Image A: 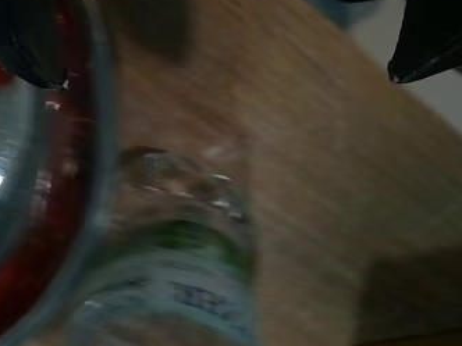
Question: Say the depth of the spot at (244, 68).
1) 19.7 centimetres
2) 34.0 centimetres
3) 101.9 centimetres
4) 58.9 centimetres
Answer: 1)

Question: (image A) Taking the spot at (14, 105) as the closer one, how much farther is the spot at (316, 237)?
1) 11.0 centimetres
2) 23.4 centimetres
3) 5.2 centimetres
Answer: 3)

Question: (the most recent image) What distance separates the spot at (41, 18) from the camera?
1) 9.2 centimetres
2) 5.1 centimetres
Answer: 1)

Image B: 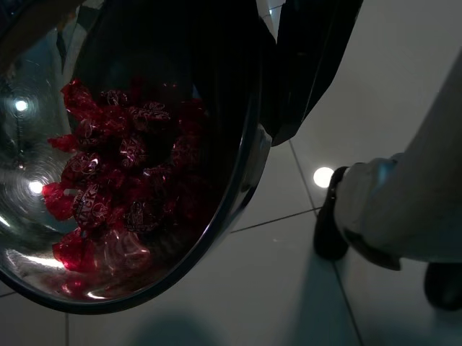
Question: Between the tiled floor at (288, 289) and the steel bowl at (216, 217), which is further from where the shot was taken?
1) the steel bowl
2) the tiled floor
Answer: 2)

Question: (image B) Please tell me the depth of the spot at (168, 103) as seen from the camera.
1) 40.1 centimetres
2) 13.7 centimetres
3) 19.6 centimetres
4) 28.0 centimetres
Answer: 2)

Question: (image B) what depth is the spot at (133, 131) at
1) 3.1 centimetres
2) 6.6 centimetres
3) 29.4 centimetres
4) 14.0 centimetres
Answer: 4)

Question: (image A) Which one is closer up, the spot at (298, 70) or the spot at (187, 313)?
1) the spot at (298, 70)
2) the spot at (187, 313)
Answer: 2)

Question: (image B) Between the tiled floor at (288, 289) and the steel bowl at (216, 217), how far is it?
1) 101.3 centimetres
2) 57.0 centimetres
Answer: 2)

